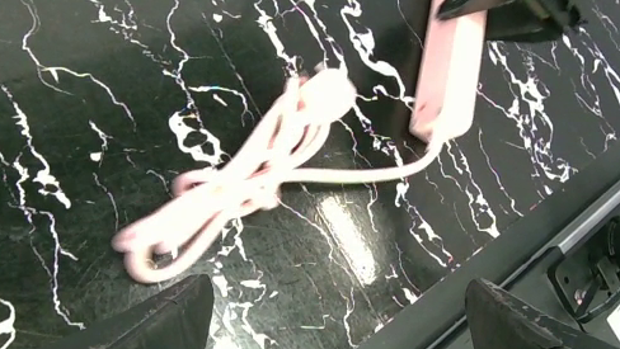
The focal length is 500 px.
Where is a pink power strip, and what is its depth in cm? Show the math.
Position in the image: (452, 46)
Edges: (427, 30), (482, 40)
Span in pixels = √((482 − 427)² + (40 − 30)²) = 56 px
Real span ≈ 4.7 cm
Depth = focal length × real span / span in pixels = 500 × 4.7 / 56 = 42.0 cm
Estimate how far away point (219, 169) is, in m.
0.337
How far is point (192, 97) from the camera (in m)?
0.340
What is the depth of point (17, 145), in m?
0.288
